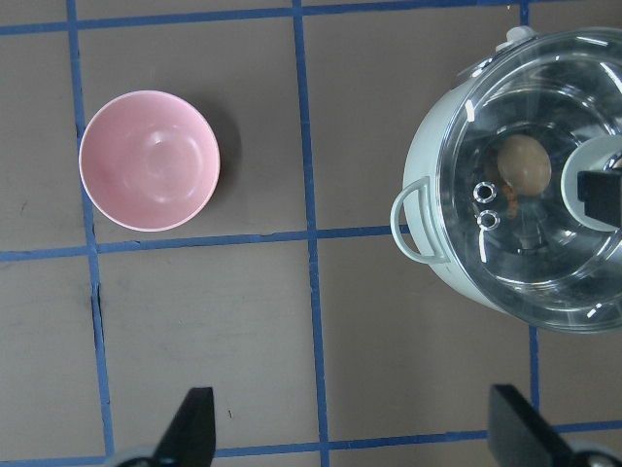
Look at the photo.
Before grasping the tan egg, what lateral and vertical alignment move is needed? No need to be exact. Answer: The offset is 18 cm to the right and 10 cm up.
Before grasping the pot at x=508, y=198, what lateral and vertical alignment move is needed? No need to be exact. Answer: The offset is 17 cm to the right and 6 cm up.
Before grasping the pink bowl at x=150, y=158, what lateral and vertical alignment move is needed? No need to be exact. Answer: The offset is 19 cm to the left and 11 cm up.
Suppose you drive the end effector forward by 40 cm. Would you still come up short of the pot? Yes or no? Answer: no
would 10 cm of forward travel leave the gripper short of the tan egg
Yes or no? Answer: yes
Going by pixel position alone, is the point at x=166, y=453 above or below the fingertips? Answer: The point at x=166, y=453 appears below the fingertips in the camera image.
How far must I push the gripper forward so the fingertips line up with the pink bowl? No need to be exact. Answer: 33 cm more.
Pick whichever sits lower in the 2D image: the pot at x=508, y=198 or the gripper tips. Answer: The gripper tips are lower in the 2D image.
